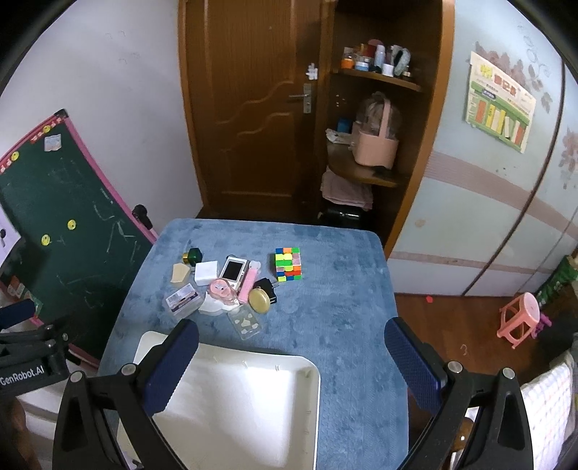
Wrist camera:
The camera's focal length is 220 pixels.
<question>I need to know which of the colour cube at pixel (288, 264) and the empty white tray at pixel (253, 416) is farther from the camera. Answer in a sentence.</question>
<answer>Out of the colour cube at pixel (288, 264) and the empty white tray at pixel (253, 416), the one further from the camera is the colour cube.</answer>
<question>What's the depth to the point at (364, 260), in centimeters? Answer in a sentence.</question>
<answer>From the lens, the point at (364, 260) is about 55.5 cm away.</answer>
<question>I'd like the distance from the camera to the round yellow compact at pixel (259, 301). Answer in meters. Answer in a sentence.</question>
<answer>Along the camera's viewing axis, the round yellow compact at pixel (259, 301) is 0.438 m out.</answer>
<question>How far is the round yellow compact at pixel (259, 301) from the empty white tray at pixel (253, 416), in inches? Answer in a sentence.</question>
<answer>The distance of the round yellow compact at pixel (259, 301) from the empty white tray at pixel (253, 416) is about 8.9 in.</answer>
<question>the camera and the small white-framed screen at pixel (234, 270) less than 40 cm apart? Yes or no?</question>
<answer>no</answer>
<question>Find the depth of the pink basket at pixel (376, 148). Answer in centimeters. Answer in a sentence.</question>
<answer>Along the camera's viewing axis, the pink basket at pixel (376, 148) is 79.1 cm out.</answer>
